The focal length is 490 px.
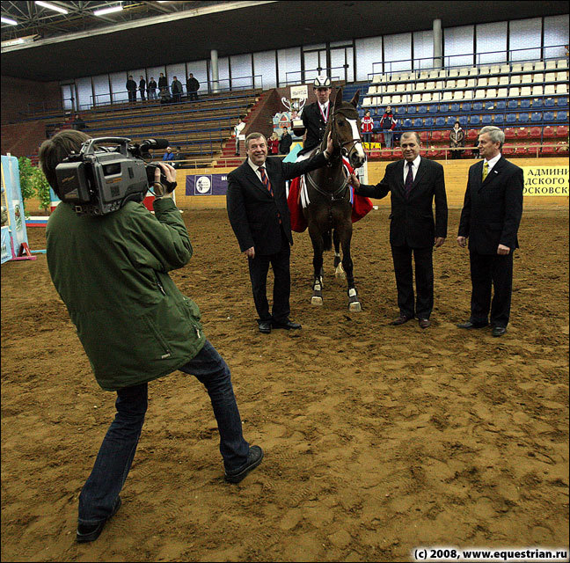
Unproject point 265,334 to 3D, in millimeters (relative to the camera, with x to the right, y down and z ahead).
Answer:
(-190, 511, 4707)

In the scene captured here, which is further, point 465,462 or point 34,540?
point 465,462

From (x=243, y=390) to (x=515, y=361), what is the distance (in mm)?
2080

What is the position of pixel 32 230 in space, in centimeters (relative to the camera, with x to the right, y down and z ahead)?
(-689, -140, 1338)

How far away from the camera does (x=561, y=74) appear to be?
18078mm

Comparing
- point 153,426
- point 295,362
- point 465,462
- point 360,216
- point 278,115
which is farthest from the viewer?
point 278,115

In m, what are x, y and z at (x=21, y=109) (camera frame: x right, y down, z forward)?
(-16.08, -10.50, 29.95)

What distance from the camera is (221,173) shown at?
1496cm

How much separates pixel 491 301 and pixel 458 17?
770 inches

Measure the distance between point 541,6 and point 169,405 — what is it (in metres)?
22.2

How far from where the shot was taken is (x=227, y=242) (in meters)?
9.70

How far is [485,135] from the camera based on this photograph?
3.96 meters

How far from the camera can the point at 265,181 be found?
4.43 meters

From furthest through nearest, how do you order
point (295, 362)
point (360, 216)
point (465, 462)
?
point (360, 216)
point (295, 362)
point (465, 462)

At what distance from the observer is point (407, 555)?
1.91 metres

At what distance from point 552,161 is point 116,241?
12.3 metres

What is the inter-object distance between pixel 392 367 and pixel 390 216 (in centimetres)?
151

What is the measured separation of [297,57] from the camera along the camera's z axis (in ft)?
80.3

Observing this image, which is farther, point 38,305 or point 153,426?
point 38,305

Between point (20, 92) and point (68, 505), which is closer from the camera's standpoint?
point (68, 505)

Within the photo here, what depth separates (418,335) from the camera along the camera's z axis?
14.6 feet

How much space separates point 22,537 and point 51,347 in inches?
107

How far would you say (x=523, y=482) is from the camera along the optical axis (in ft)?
7.66
